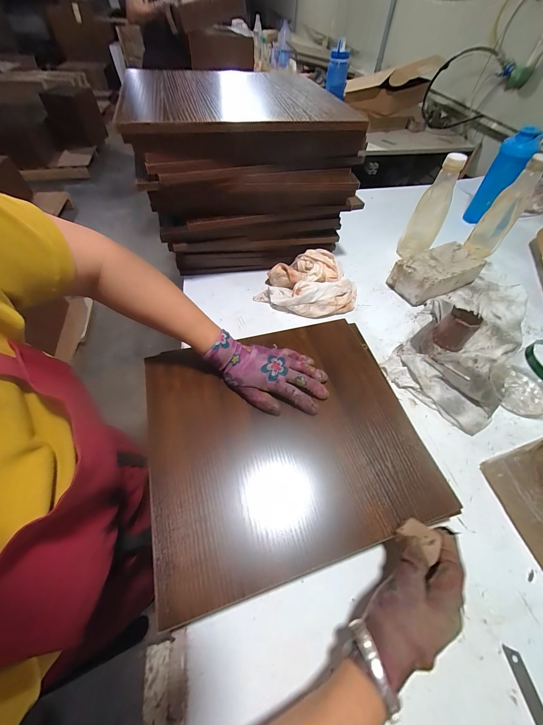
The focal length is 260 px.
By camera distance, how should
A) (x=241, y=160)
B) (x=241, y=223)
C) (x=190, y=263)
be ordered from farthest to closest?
(x=190, y=263), (x=241, y=223), (x=241, y=160)

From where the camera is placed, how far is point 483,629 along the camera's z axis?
31.1 centimetres

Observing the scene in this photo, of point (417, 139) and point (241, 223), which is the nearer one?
point (241, 223)

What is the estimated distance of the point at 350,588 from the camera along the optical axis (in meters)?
0.325

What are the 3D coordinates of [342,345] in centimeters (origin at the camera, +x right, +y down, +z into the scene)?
(12.7, -3.1, 47.1)

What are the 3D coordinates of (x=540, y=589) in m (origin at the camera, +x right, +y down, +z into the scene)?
(0.340, 0.288, 0.333)

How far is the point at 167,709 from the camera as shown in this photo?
27.1 centimetres

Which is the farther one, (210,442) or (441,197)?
(441,197)

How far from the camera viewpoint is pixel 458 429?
44.9 cm

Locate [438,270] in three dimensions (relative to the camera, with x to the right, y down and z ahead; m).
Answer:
(0.375, -0.205, 0.589)

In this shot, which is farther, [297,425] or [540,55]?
[540,55]

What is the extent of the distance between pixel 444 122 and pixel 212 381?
5.949 feet

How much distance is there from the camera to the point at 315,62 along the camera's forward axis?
1.958 metres

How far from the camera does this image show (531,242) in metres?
0.770

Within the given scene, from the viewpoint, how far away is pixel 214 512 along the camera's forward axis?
32.3cm

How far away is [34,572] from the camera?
17.4 centimetres

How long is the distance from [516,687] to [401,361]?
0.420 m

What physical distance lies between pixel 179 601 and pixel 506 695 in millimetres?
366

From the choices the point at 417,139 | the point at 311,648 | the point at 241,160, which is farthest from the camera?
the point at 417,139

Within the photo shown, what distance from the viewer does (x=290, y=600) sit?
0.314 metres

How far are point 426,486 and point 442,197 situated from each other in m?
0.622

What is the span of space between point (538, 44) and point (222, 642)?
176.0cm

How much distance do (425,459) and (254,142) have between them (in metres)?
0.537
